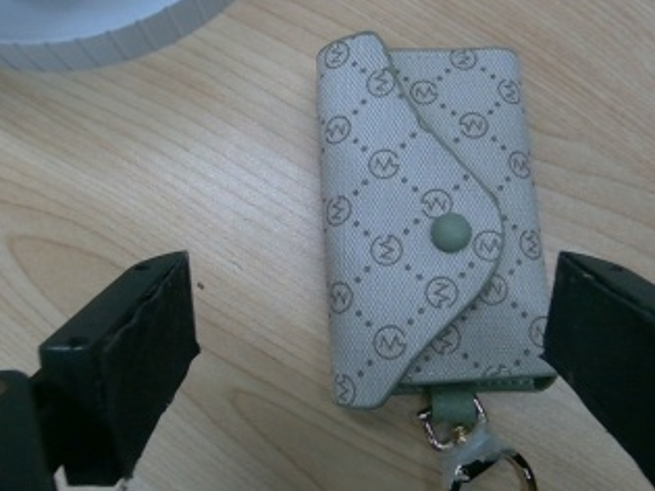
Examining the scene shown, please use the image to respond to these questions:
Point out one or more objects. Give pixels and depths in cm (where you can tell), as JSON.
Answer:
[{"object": "metal ring", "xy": [483, 464]}, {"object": "grey patterned key pouch", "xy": [427, 204], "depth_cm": 12.3}]

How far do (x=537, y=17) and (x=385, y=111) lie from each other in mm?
81

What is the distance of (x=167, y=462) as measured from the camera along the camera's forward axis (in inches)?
5.30

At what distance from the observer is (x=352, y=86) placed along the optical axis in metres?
0.131

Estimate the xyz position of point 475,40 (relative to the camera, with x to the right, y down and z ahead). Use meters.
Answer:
(0.052, -0.073, 0.159)

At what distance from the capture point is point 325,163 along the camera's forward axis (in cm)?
13.2

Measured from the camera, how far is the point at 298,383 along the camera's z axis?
0.138 metres

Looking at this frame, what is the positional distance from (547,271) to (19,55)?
188mm

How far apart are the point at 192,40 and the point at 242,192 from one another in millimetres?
60

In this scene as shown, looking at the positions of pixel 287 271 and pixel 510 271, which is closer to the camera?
pixel 510 271

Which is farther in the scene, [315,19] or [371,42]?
[315,19]

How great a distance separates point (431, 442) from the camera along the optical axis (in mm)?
133

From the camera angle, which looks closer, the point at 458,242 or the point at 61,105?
the point at 458,242

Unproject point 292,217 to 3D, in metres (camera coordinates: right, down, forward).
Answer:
(-0.011, -0.009, 0.149)

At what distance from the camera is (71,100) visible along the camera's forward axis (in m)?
0.158

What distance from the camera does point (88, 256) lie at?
0.147 metres

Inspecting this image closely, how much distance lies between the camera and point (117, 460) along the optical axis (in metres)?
0.064

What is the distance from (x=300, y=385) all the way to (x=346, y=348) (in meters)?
0.028
